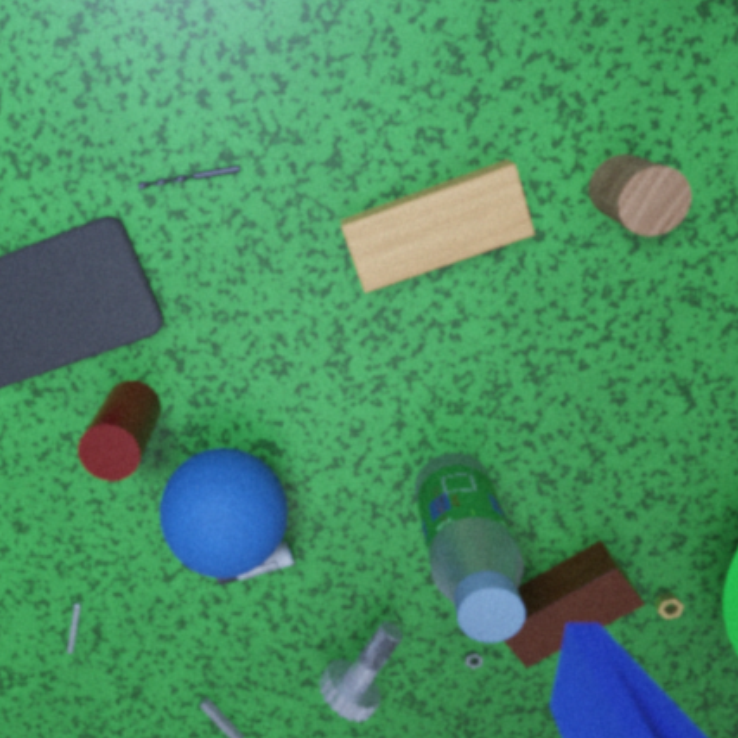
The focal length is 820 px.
What's the lateral misalignment of the bottle relative to the jaws (centimetres)? Tell me briefly.
It's 10.9cm to the right.
Sideways move to line up with the battery, please. In centimetres, please. Tell me briefly.
Looks like 1.9cm to the right.
Advance the TCP 20cm along its approach direction: would it remain short of the ball? Return a boolean.
true
need to line the fingers up with the drill bit located at (196,177), which way, left or right? Tell me briefly.
The answer is left.
How far from the camera would you say the phone is (centimetres)? Tell me briefly.
It's 45.9cm away.
